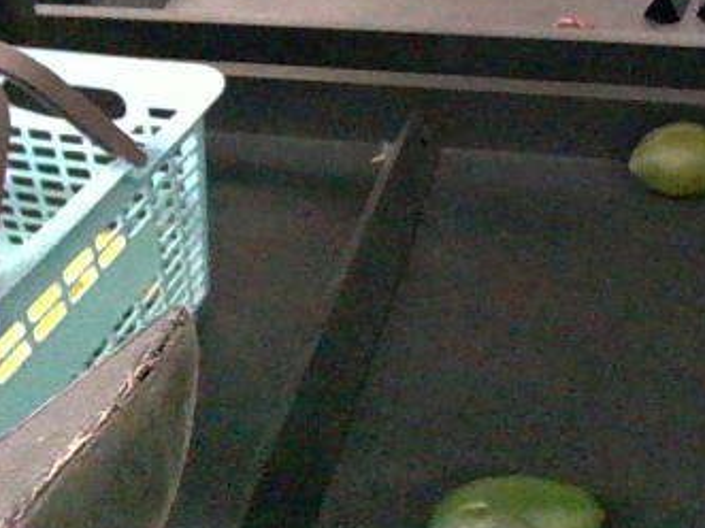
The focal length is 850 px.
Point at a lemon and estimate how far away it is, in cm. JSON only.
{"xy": [680, 158], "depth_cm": 76.9}
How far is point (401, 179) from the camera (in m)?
0.745
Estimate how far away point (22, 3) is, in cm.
95.9
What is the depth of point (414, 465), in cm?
55.5
